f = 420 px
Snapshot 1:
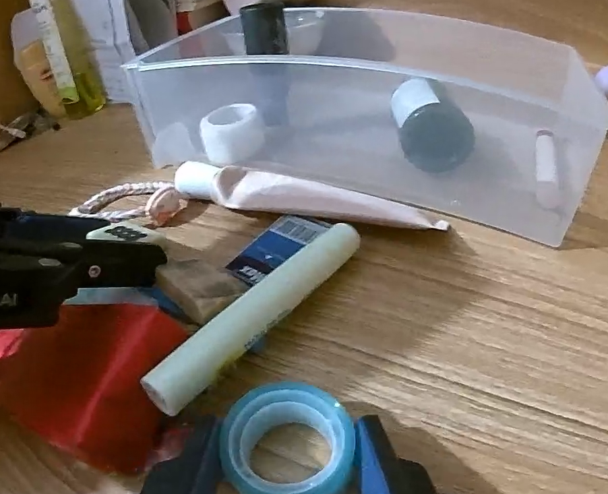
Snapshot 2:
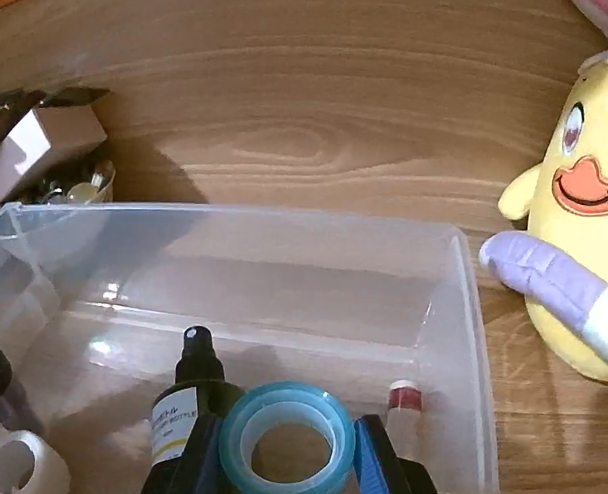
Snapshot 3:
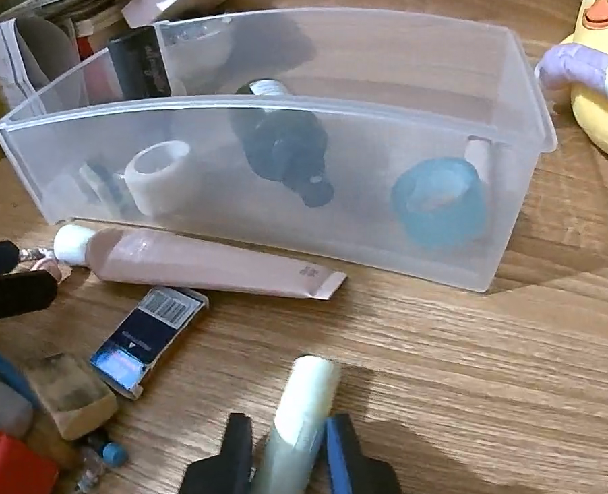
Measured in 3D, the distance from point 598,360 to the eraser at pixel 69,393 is 20.0 cm.
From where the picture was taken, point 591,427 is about 11.1 cm away.
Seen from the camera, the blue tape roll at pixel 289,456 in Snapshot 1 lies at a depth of 11.8 cm.
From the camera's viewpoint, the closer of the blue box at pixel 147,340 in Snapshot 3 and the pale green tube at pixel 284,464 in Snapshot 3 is the pale green tube.
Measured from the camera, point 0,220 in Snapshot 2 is 20.1 cm away.
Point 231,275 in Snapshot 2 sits 21.0 cm from the camera.
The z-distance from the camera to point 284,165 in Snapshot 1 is 23.3 cm.
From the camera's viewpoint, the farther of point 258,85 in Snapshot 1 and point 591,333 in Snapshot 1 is point 258,85 in Snapshot 1.
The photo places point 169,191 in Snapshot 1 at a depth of 21.8 cm.
